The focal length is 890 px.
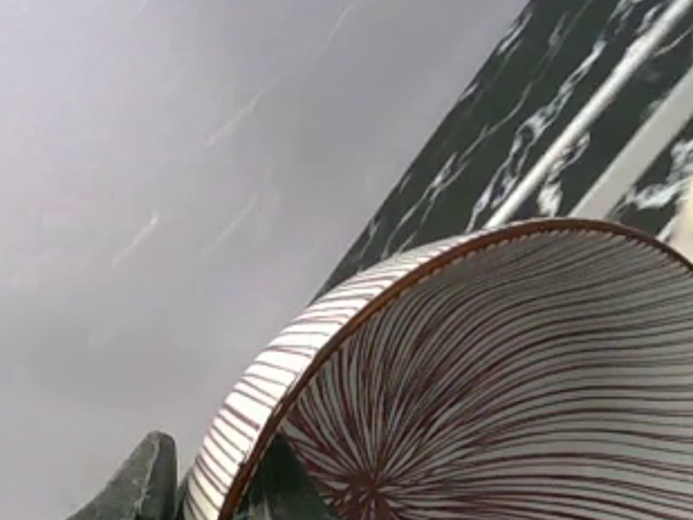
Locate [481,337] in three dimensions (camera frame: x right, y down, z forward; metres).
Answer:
(0.025, 0.015, 0.168)

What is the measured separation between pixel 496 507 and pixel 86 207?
0.570m

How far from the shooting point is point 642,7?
2.036ft

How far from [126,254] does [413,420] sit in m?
0.577

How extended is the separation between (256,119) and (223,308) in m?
0.164

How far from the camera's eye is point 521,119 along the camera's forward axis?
2.148ft

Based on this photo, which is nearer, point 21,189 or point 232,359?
point 21,189

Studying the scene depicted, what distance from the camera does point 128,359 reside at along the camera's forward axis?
0.750 m

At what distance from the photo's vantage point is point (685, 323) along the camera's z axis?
17.0cm

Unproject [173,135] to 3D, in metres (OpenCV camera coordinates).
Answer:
(-0.136, -0.097, 0.693)

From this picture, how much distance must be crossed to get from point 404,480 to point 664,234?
0.358 metres

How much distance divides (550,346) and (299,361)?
72 millimetres

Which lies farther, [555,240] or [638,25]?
[638,25]

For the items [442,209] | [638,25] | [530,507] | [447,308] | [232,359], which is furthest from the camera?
[232,359]

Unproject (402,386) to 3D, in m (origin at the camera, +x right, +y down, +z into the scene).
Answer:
(0.010, 0.024, 0.168)

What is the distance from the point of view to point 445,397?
17.3 centimetres

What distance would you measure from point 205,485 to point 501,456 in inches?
3.33

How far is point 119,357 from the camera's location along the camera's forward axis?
747 mm

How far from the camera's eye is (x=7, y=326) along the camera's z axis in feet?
2.315

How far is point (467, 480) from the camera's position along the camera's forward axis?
18.1 cm

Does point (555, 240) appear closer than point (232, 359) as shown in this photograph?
Yes

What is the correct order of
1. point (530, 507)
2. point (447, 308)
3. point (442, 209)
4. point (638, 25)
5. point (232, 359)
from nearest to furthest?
point (447, 308) → point (530, 507) → point (638, 25) → point (442, 209) → point (232, 359)

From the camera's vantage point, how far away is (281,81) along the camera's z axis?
2.316 ft
